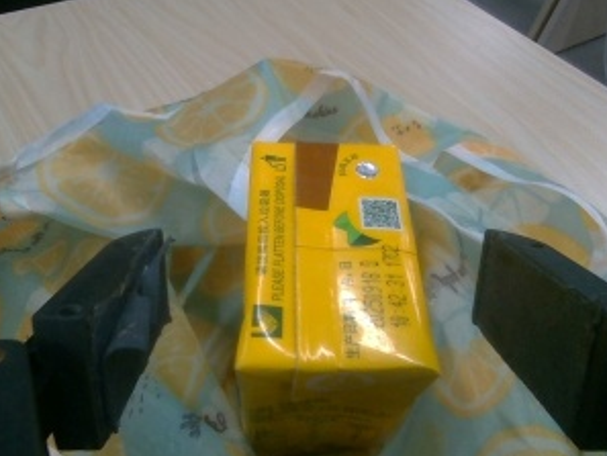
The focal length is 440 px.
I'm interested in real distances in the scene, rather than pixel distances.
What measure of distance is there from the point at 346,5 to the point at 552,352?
14.56 inches

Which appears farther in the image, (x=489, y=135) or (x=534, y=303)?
(x=489, y=135)

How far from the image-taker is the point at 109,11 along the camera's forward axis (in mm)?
345

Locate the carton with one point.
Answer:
[336, 287]

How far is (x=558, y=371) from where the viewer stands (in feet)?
0.252

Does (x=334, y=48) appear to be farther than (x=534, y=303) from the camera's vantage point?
Yes

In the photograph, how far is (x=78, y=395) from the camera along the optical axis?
0.064 m

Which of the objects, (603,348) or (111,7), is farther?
(111,7)

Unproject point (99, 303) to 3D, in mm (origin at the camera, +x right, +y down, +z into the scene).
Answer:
(-31, 12, 66)

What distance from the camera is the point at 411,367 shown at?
0.324 feet

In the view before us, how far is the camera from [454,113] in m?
0.309

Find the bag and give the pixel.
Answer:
(72, 185)

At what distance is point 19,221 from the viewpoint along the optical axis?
15.8 cm

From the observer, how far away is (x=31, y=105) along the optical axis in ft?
0.906

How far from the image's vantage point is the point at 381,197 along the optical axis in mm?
124

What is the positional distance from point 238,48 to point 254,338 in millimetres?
285

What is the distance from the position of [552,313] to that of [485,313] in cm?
2.0

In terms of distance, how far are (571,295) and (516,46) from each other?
0.357 meters

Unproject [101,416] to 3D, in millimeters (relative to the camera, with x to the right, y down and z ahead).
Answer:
(-31, 29, 66)
